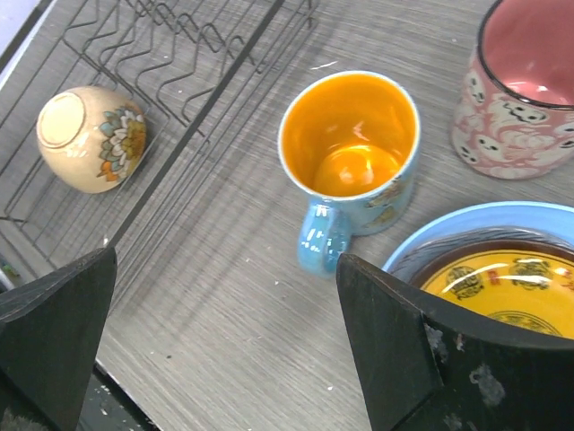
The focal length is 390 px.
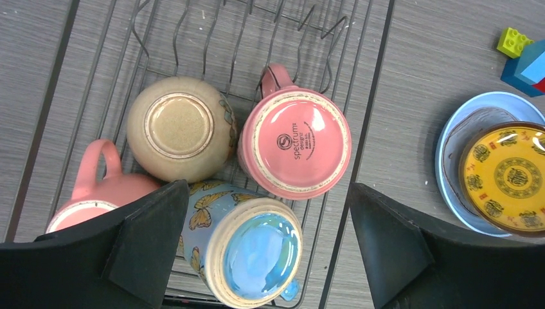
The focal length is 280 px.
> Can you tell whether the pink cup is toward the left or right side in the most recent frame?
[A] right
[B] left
B
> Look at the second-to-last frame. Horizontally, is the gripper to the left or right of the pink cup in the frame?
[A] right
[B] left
B
